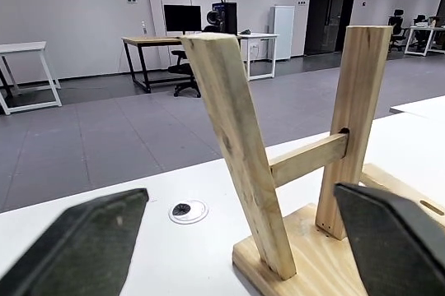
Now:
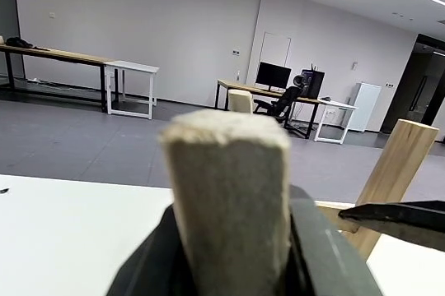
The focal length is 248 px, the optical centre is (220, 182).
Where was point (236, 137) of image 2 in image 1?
moved
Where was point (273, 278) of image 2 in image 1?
moved
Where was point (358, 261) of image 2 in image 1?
on the gripper
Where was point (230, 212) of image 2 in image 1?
moved
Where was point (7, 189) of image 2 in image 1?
out of view
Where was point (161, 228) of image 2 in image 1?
on the gripper
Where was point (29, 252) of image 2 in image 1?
out of view
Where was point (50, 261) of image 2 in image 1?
out of view
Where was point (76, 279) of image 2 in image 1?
out of view
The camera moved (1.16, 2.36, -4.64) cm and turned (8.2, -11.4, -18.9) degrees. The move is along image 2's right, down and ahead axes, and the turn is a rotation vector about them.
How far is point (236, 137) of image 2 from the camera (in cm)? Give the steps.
Same point in image 1: it moved, so can't triangulate
Depth: about 5.0 cm
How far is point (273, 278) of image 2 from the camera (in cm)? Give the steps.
Same point in image 1: it moved, so can't triangulate
Depth: about 6.1 cm
